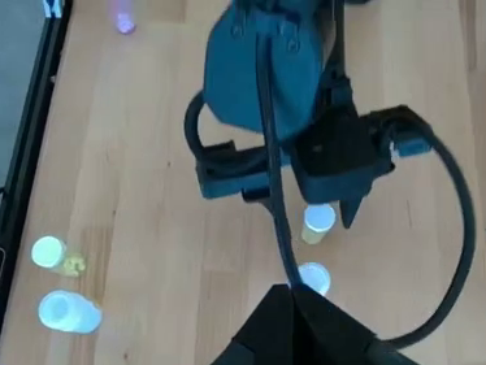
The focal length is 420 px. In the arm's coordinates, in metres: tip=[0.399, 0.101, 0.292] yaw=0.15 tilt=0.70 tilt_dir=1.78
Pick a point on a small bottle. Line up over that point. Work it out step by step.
Small bottle: pixel (69, 312)
Going straight down, the gripper lands at: (282, 354)
Offset right in the picture ≈ -0.178 m
Offset up in the picture ≈ 0.031 m
Picture right, in the arm's axes = (cos(yaw), sin(yaw)) = (cos(0.15), sin(0.15)) = (0.989, 0.149)
Picture up, in the arm's axes = (-sin(yaw), cos(yaw)) = (-0.149, 0.989)
Move = offset right · picture right + offset up · picture up = -0.178 · (0.989, 0.149) + 0.031 · (-0.149, 0.989) = (-0.181, 0.004) m
New position = tip + move = (0.399, 0.101) + (-0.181, 0.004) = (0.218, 0.105) m
Distance to move = √((-0.181)² + 0.004²) = 0.181 m
Lined up before the move (within 0.02 m)? 0.181 ≥ 0.02, so no
